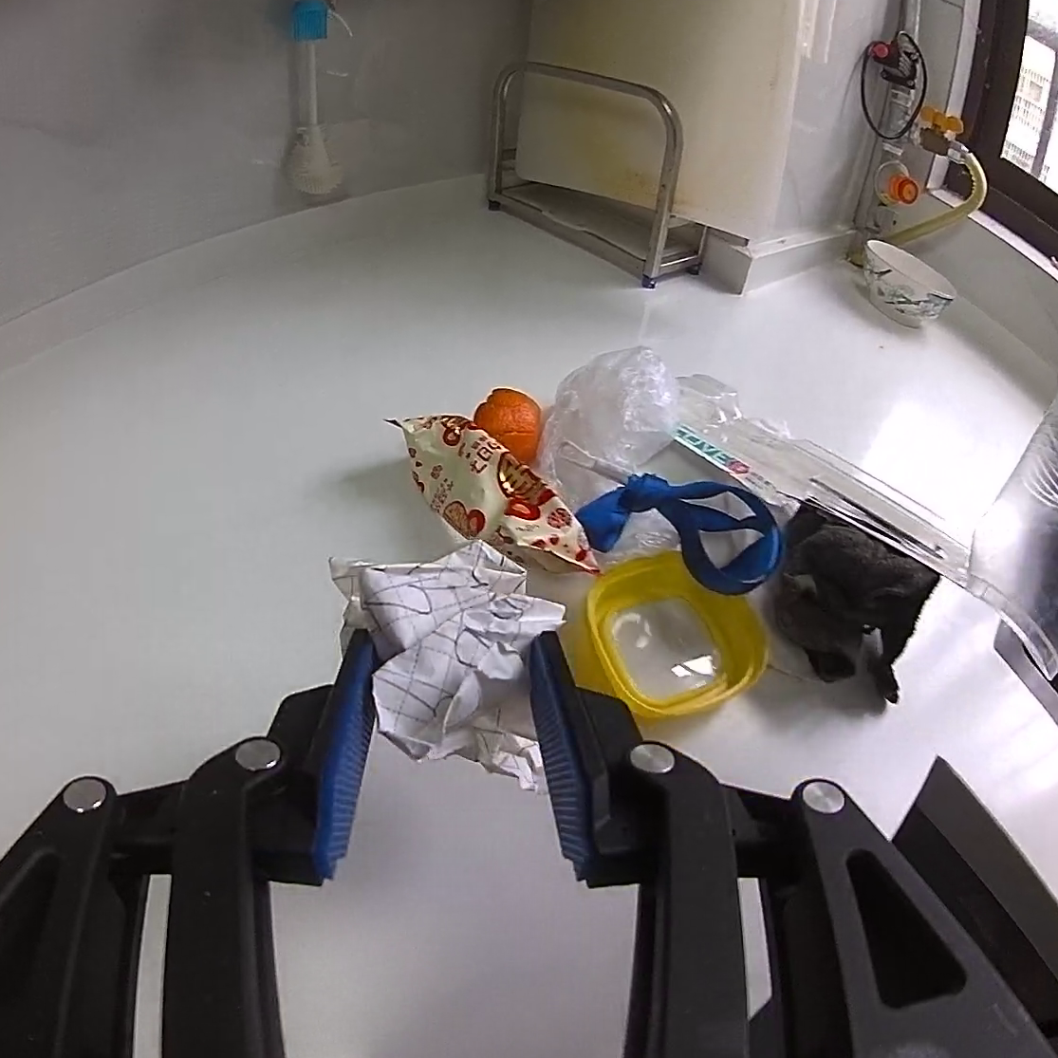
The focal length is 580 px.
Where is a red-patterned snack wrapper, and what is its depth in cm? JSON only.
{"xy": [503, 494], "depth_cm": 23.5}
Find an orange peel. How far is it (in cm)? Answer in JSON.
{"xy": [510, 423], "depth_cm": 26.8}
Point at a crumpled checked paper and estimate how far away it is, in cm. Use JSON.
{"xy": [455, 662], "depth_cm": 11.0}
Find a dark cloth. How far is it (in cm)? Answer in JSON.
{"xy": [849, 605], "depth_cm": 19.6}
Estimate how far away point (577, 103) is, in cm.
41.2
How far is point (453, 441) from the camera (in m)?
0.254
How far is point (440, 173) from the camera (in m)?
0.511
